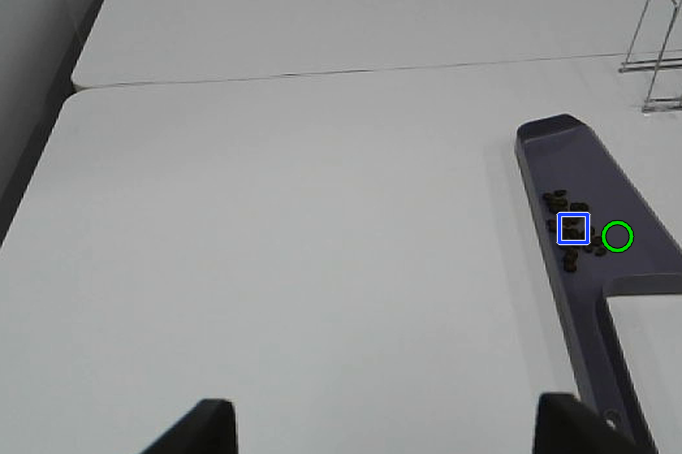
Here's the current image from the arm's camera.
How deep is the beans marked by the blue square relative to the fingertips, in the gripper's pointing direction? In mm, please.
approx. 320 millimeters

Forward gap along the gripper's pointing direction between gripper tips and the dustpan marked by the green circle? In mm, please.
approx. 314 millimeters

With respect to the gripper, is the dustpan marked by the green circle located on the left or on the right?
right

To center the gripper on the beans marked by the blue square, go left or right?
right

